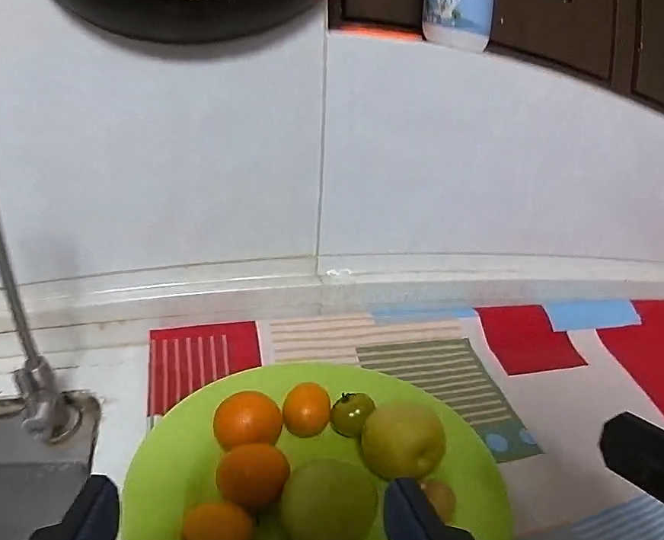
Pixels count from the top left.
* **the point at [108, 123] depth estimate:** 30.0 cm.
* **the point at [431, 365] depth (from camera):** 37.2 cm.
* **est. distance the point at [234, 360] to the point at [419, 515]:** 27.0 cm.
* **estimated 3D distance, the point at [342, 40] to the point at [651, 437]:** 31.3 cm.
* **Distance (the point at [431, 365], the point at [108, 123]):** 31.1 cm.
